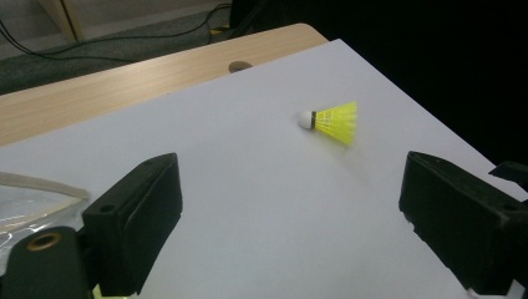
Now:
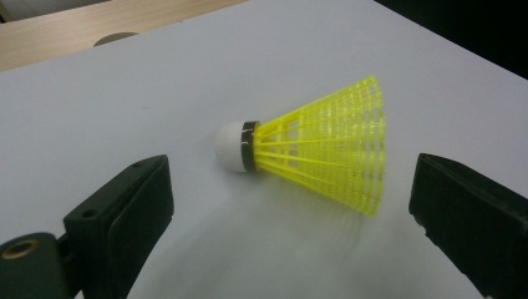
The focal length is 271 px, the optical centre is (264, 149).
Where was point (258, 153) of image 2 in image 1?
[316, 122]
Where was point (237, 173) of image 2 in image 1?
[304, 129]
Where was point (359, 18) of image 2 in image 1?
[353, 66]
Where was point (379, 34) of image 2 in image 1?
[362, 77]
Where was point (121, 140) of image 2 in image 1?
[262, 112]
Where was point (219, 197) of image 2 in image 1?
[299, 136]
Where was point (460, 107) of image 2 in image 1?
[391, 116]
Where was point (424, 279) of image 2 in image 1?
[364, 168]
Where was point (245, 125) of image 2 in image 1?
[312, 112]
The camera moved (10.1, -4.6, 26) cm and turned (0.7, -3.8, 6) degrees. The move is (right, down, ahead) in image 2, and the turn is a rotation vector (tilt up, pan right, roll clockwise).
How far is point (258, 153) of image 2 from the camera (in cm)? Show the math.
Match in image 1: (316, 122)
Lens distortion: small
With the camera's turn undone = (316, 122) rotated by (-0.7, 3.8, -6) degrees = (332, 119)
Parallax in x = 332 − 258 = 74 px
Pixels from centre = 332 − 264 = 68 px
Depth = (focal length × move right − pixels from centre × move ahead) ÷ parallax = (271 × 10.1 − 68 × 26) ÷ 74 = (2737.1 − 1768) ÷ 74 = 969.1 ÷ 74 = 13.1 cm
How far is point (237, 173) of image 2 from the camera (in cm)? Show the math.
Match in image 1: (304, 129)
Lens distortion: small
With the camera's turn undone = (304, 129) rotated by (-0.7, 3.8, -6) degrees = (320, 127)
Parallax in x = 320 − 237 = 83 px
Pixels from centre = 320 − 264 = 56 px
Depth = (focal length × move right − pixels from centre × move ahead) ÷ parallax = (271 × 10.1 − 56 × 26) ÷ 83 = (2737.1 − 1456) ÷ 83 = 1281.1 ÷ 83 = 15.4 cm
